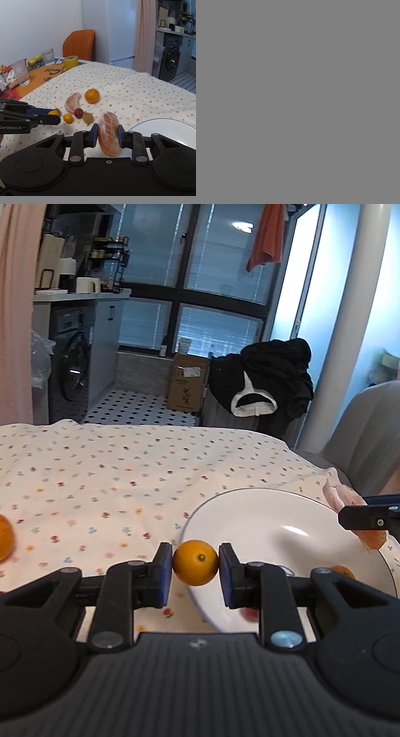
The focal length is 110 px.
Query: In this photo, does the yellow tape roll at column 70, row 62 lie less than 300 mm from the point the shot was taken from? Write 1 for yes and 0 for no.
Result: 0
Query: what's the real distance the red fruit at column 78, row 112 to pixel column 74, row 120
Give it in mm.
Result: 24 mm
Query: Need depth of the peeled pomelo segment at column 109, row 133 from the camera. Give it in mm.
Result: 124 mm
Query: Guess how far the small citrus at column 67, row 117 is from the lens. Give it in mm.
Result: 274 mm
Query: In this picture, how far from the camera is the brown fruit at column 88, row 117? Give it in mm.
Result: 267 mm
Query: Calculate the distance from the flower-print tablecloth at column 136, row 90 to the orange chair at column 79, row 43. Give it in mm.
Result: 996 mm
